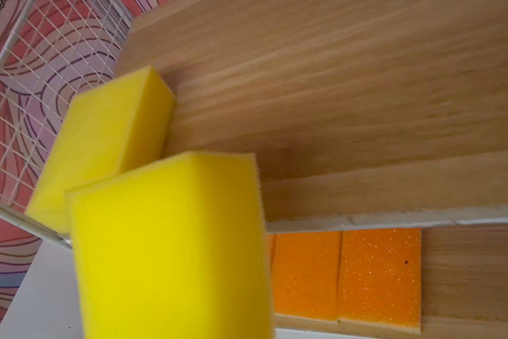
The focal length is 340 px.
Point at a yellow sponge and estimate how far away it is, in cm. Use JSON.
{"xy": [111, 135], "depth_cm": 18.4}
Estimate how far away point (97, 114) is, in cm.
20.2
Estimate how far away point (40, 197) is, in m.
0.197
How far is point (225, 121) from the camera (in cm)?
18.2
